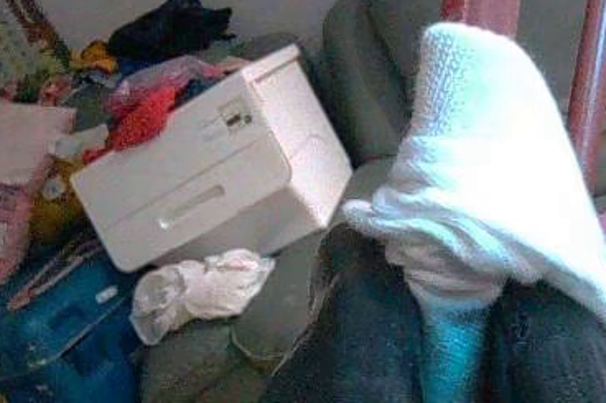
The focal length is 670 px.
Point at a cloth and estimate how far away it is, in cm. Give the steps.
Pixel: (214, 288)
Edge pixels: (133, 314), (274, 264)
Apparent size = sqrt((274 - 133)**2 + (314 - 264)**2) = 150 px
True size ~ 24.5 cm
Distance from the camera = focal length * true size / apparent size = 670 * 24.5 / 150 = 109.4 cm
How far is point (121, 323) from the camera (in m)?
1.121
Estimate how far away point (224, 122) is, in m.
1.045
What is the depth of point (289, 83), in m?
1.226
